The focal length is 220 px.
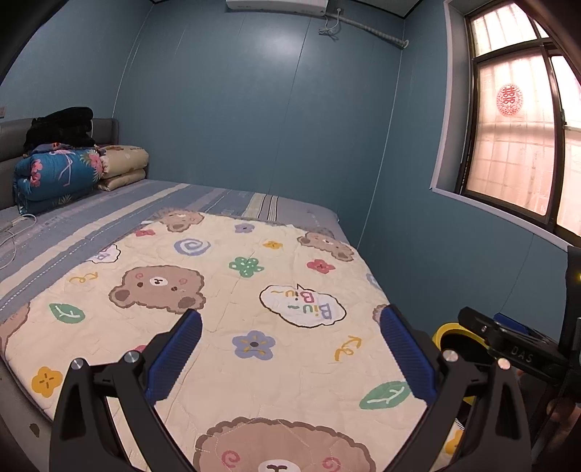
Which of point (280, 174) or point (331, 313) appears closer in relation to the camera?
point (331, 313)

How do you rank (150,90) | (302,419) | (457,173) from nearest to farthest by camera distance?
(302,419)
(457,173)
(150,90)

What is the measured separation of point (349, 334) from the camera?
42.7 cm

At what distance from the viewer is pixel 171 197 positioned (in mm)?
1272

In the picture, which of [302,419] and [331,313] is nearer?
[302,419]

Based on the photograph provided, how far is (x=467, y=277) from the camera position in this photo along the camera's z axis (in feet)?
2.10

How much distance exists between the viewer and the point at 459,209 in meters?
0.74

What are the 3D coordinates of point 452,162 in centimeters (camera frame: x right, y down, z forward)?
(87.4, -45.2, 90.3)

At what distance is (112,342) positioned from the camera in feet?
0.86

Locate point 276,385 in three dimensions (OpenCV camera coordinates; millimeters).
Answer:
(-21, 210, 293)

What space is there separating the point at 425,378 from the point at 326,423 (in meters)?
0.26

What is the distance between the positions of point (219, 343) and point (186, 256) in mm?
322

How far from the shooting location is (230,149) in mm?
1687

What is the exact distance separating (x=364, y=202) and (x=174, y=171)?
171.4cm

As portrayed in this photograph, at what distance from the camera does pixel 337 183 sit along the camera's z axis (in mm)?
1770

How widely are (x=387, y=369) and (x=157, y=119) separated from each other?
7.655 ft

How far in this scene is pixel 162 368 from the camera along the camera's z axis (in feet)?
0.23

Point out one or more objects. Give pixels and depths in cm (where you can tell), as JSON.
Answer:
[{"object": "window", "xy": [523, 138]}, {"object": "cream bear-print quilt", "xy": [225, 320], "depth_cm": 41.4}, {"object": "bed", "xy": [91, 225]}, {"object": "white cable", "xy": [15, 234]}]
